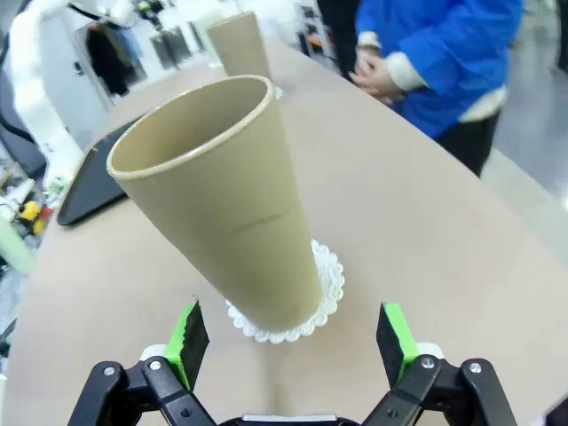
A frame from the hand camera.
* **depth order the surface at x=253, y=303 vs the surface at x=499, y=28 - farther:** The surface at x=499, y=28.
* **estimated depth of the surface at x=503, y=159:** 1.475 m.
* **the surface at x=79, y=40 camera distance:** 2.992 m.
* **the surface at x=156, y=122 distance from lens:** 0.170 m.
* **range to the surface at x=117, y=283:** 0.316 m.
